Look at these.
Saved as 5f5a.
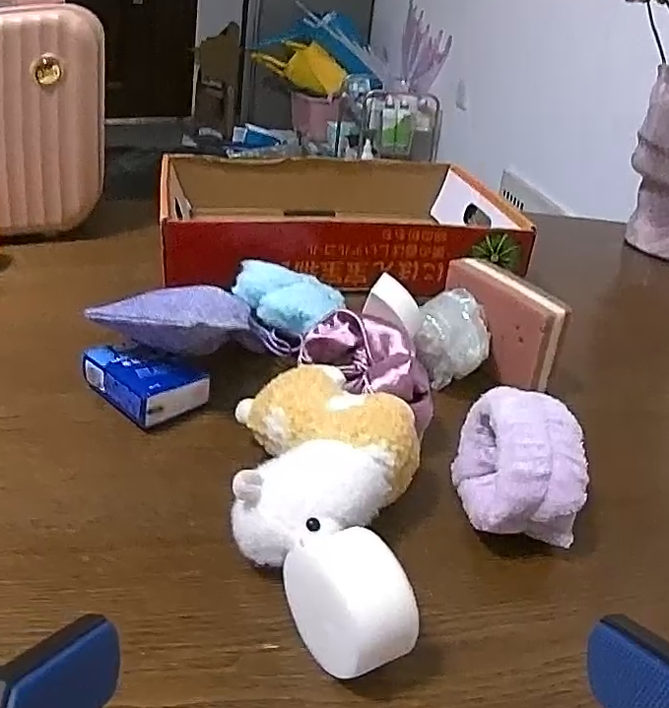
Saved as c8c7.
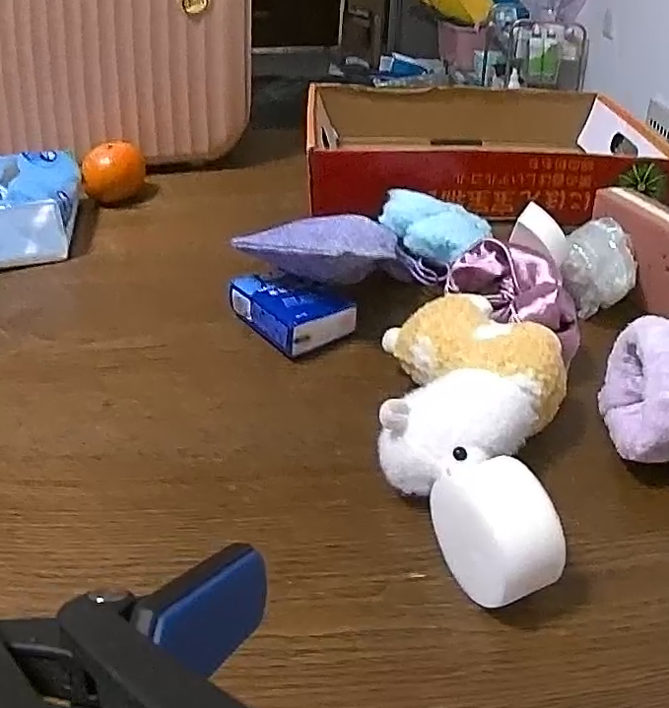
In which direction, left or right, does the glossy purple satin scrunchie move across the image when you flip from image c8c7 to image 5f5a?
left
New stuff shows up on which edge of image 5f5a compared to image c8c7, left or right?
right
